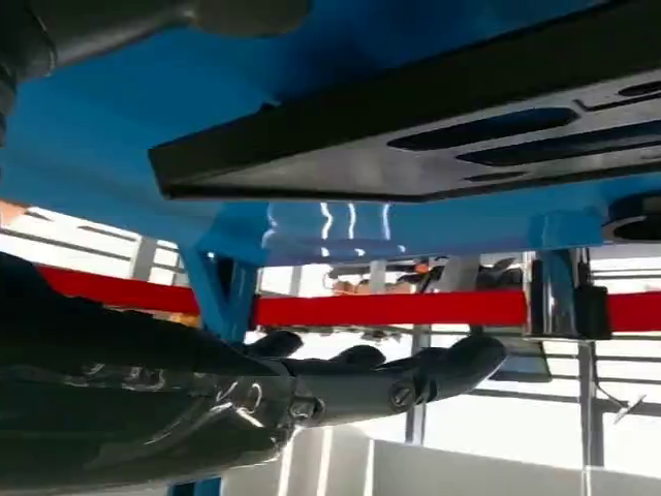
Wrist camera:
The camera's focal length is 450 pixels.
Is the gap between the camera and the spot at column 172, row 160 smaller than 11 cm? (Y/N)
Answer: N
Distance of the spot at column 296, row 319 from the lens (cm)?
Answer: 53.5
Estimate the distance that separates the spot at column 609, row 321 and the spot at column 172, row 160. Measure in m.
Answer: 0.383
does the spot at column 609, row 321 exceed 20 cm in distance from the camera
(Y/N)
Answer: Y
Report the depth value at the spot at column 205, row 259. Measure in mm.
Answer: 455
